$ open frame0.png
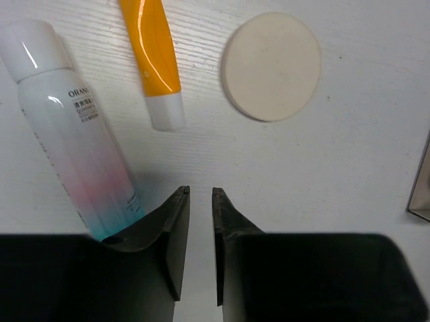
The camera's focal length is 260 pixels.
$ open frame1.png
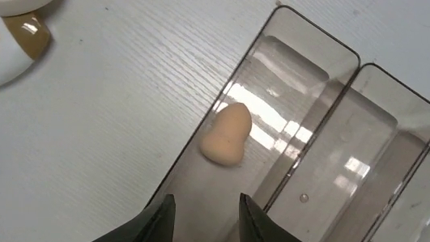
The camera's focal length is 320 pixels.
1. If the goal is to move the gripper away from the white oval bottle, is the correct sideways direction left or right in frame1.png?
right
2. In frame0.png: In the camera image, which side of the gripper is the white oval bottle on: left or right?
left
